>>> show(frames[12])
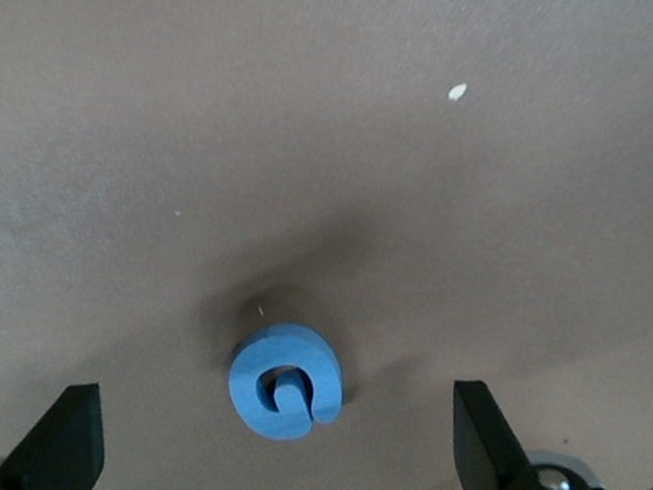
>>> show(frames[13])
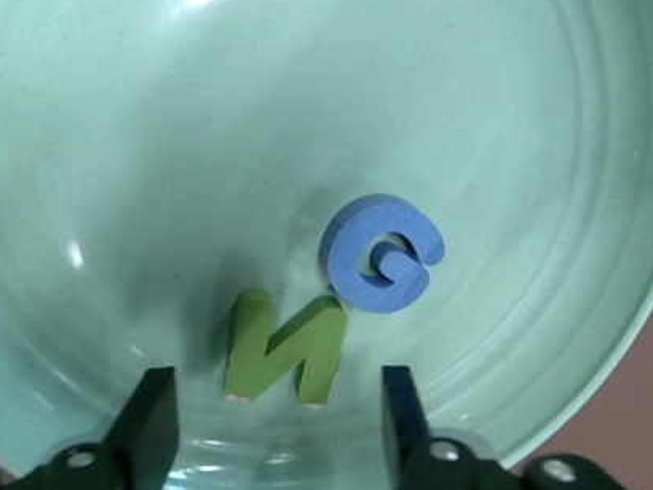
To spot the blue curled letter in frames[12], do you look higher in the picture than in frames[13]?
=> no
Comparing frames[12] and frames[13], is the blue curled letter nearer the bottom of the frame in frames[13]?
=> no
